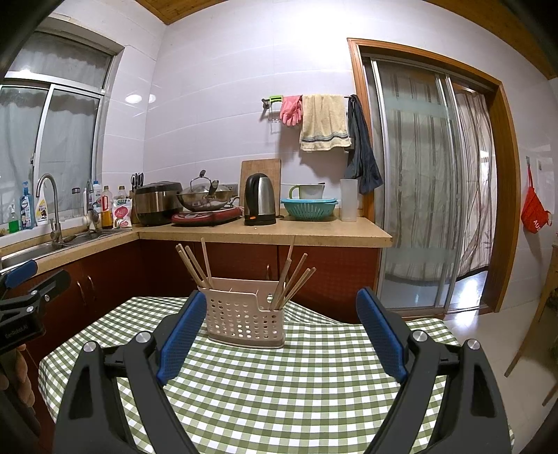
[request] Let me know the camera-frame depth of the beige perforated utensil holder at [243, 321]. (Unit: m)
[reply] I'd say 0.420 metres.
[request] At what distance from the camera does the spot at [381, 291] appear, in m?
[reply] Around 1.502 metres.
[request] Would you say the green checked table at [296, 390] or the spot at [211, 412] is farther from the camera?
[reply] The green checked table at [296, 390] is deeper.
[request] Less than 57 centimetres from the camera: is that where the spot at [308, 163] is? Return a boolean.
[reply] False
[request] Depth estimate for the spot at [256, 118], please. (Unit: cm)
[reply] That's 123.5 centimetres.
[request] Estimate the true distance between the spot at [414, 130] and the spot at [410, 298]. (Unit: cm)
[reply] That's roughly 134.1 centimetres.
